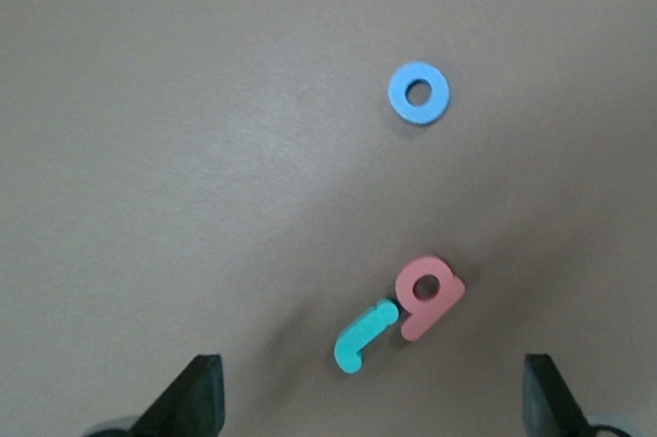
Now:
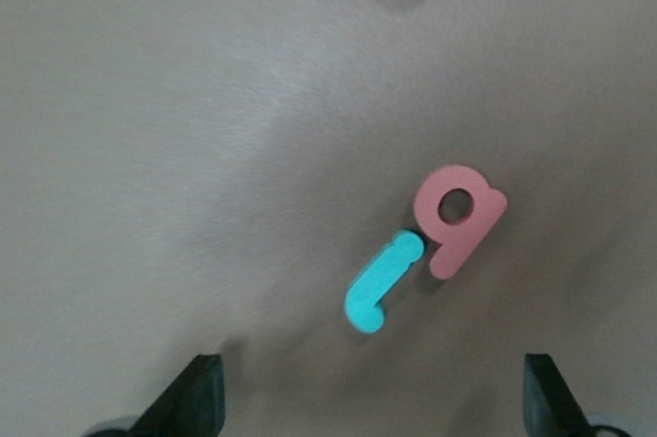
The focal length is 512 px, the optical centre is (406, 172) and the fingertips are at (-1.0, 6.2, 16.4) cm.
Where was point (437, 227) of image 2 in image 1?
[410, 301]
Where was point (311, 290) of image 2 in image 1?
[308, 337]
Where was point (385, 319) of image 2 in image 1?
[363, 364]
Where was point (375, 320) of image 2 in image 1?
[355, 364]
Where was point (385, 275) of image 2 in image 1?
[366, 332]
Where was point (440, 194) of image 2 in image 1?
[416, 277]
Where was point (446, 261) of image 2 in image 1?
[414, 327]
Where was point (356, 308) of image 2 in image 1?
[341, 353]
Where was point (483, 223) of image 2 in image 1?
[445, 302]
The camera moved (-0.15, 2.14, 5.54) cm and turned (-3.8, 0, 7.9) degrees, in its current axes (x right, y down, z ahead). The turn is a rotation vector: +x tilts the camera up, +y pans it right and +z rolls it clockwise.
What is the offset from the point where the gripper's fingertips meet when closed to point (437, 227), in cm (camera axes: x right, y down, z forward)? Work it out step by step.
Match in image 1: (410, 301)
Lens distortion: small
Corrected for the turn = (410, 301) rotated by (3.8, 0, -7.9) degrees = (425, 264)
Disparity in y = 264 - 227 = 37 px
Pixels from centre = 264 - 172 = 92 px
Depth = (focal length * move down - pixels from centre * move ahead) / disparity = (512 * 2.14 - 92 * 5.54) / 37 = (1095.68 - 509.68) / 37 = 586 / 37 = 15.8 cm
Right of the camera = (x - centre x) * depth / focal length = (437 - 406) * 15.8 / 512 = 1.0 cm
Down from the camera = (y - centre y) * depth / focal length = (227 - 172) * 15.8 / 512 = 1.7 cm
Offset = (right, down, depth) - fingertips = (1.0, 1.7, 15.8) - (-1.0, 6.2, 16.4) = (2.0, -4.5, -0.6) cm
Would closing now pinch that exact spot? no
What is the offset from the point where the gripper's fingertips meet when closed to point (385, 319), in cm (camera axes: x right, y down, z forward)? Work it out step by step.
Match in image 1: (363, 364)
Lens distortion: small, but the parallax is too slight for a reliable depth
Depth ~ 16.1 cm
Right of the camera = (x - centre x) * depth / focal length = (385 - 406) * 16.1 / 512 = -0.7 cm
Down from the camera = (y - centre y) * depth / focal length = (319 - 172) * 16.1 / 512 = 4.6 cm
Offset = (right, down, depth) - fingertips = (-0.7, 4.6, 16.1) - (-1.0, 6.2, 16.4) = (0.3, -1.6, -0.3) cm
Would closing now pinch that exact spot? maybe
